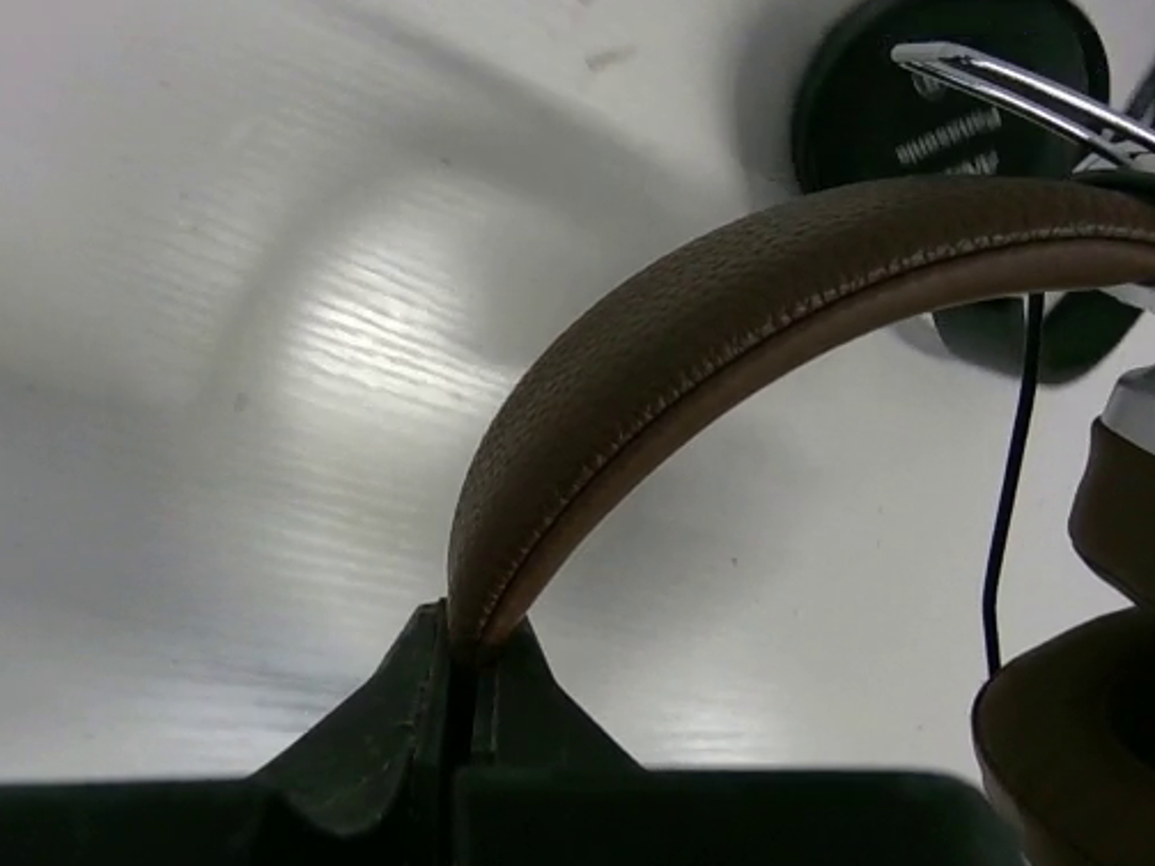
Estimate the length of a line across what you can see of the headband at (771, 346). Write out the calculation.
Real size ~ 8.5 cm
Edge pixels: (455, 519), (1072, 182)
Size in the image = sqrt((1072 - 455)**2 + (519 - 182)**2) = 703 px
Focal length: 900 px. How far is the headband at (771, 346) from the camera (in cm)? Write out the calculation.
Distance from the camera = focal length * real size / size in the image = 900 * 8.5 / 703 = 10.9 cm
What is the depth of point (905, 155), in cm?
21.2
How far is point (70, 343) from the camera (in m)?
0.18
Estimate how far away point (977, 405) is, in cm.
30.0
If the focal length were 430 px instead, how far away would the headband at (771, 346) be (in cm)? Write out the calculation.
Distance from the camera = focal length * real size / size in the image = 430 * 8.5 / 703 = 5.2 cm
